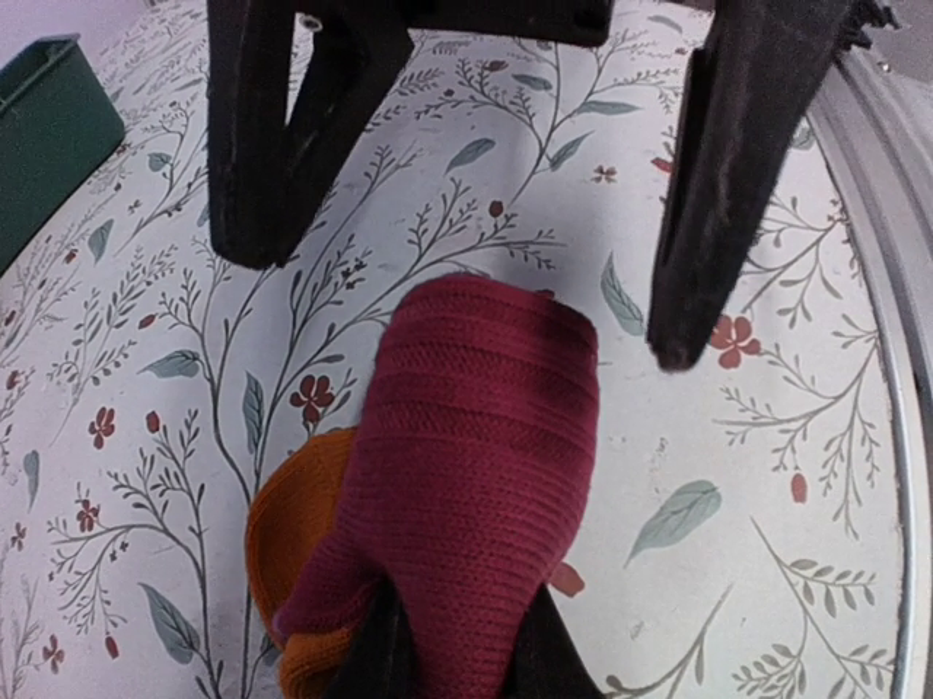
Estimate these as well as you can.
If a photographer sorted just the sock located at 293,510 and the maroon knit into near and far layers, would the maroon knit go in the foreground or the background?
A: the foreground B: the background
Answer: A
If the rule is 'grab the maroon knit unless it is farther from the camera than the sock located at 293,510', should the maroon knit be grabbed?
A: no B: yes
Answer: B
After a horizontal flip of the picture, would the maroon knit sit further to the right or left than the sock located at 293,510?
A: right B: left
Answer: B
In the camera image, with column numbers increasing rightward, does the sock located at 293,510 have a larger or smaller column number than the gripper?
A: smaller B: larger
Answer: A
